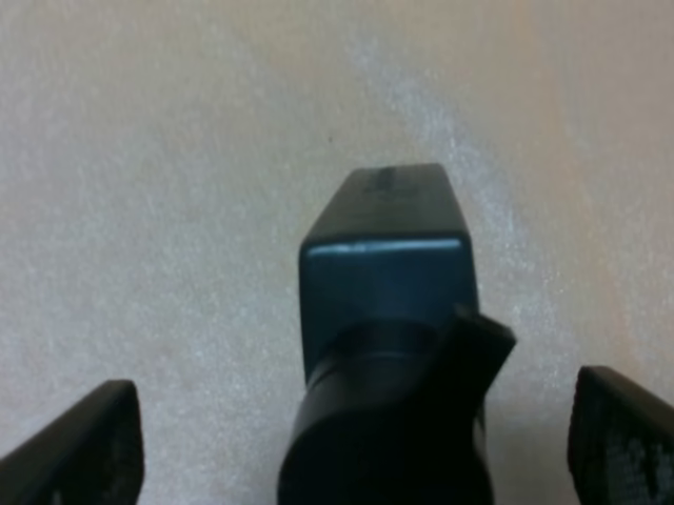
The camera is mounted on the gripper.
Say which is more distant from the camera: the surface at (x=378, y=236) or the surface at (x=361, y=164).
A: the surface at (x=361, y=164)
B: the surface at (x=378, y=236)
A
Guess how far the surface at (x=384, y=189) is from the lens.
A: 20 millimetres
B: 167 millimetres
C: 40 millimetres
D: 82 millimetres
B
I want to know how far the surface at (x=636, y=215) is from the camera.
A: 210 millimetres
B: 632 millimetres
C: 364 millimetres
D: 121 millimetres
A
